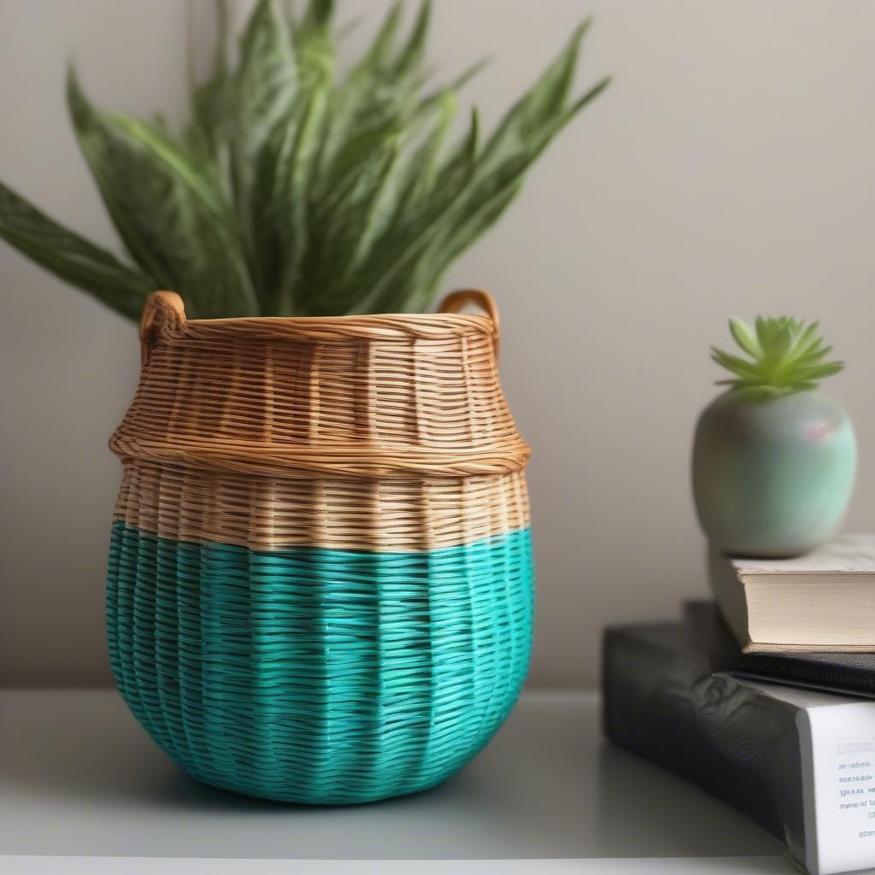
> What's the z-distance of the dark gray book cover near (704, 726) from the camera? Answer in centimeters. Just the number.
85.9
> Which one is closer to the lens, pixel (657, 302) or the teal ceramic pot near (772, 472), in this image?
teal ceramic pot near (772, 472)
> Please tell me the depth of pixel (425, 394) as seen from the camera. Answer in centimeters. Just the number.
80.5
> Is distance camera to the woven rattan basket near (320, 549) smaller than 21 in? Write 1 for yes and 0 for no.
0
